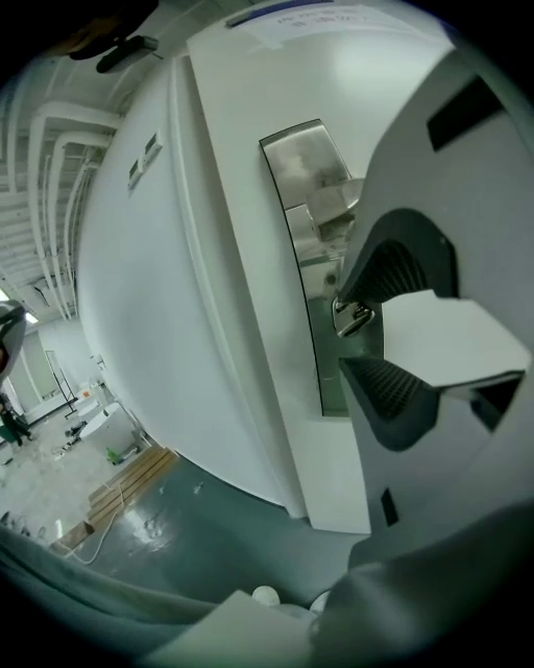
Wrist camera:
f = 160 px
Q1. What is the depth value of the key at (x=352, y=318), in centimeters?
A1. Approximately 13.6 centimeters

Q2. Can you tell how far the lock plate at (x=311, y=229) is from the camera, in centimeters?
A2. Approximately 12.1 centimeters

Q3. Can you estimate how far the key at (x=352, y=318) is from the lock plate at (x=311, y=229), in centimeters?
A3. Approximately 8.9 centimeters

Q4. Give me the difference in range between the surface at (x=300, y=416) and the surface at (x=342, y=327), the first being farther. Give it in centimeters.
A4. Approximately 6.1 centimeters

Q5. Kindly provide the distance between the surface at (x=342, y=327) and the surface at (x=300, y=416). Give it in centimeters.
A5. Approximately 14.0 centimeters

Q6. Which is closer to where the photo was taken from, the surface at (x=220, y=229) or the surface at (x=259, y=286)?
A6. The surface at (x=259, y=286)

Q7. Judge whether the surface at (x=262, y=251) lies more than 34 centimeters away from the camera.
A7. No

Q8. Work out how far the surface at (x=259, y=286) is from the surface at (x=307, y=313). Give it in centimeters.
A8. Approximately 5.7 centimeters

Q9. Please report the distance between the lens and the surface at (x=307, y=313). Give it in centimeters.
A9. Approximately 15.2 centimeters

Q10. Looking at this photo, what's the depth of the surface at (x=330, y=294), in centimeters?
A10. Approximately 13.6 centimeters

